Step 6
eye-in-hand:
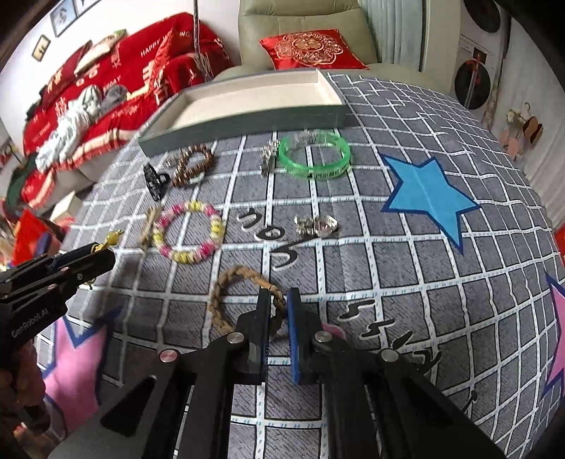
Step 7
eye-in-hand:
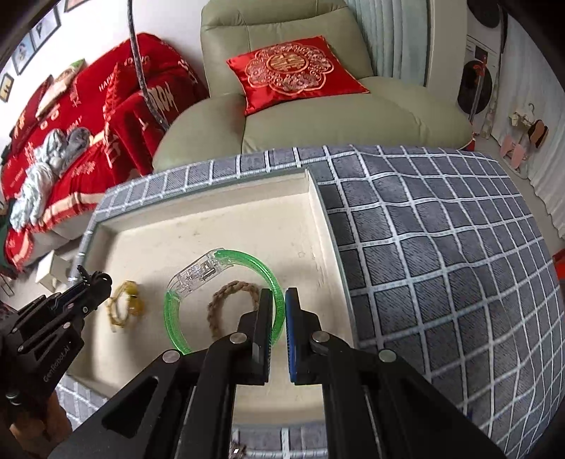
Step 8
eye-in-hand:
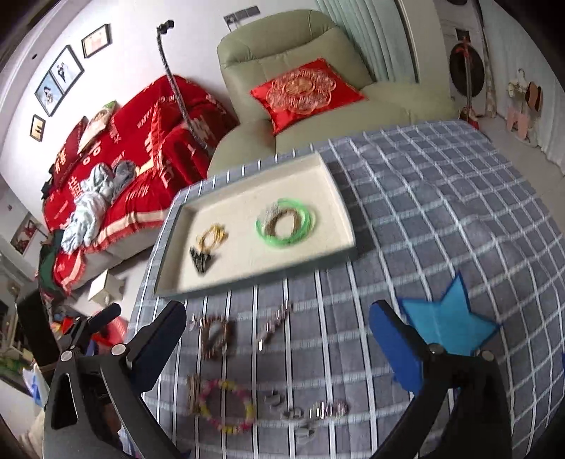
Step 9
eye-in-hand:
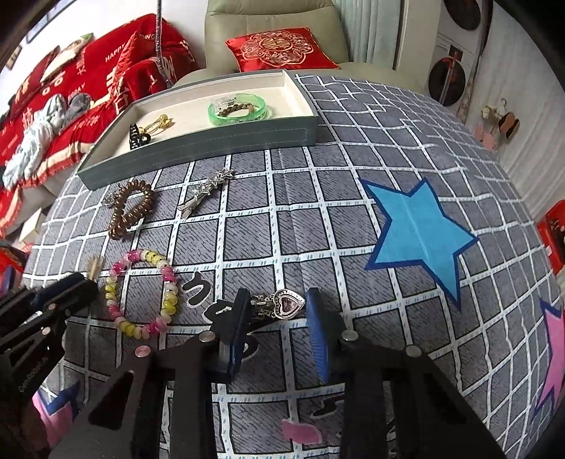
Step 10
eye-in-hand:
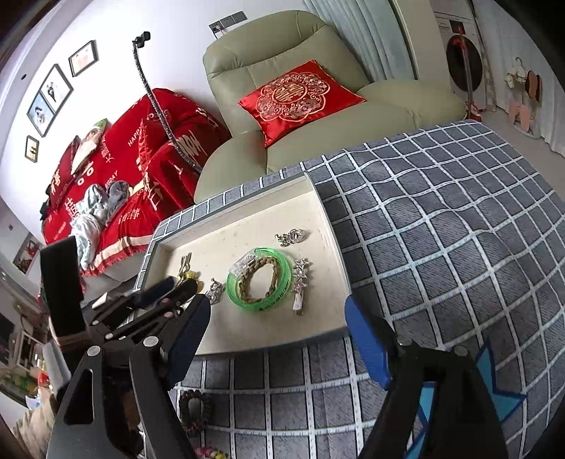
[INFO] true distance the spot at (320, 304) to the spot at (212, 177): 23 inches
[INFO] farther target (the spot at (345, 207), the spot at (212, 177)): the spot at (212, 177)
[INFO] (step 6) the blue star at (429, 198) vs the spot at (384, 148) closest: the blue star at (429, 198)
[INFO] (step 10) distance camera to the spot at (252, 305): 8 inches
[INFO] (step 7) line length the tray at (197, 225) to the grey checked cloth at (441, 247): 10 inches
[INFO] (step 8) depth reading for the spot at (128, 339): 11 inches
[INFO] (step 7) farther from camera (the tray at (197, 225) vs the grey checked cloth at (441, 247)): the tray
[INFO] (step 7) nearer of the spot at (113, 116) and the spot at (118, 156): the spot at (113, 116)
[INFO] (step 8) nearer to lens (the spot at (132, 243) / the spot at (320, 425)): the spot at (320, 425)
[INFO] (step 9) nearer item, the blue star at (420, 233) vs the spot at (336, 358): the spot at (336, 358)
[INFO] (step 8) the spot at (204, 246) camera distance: 14 inches
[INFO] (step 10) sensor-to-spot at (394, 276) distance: 7 inches
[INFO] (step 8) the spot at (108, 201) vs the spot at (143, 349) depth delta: 41 inches
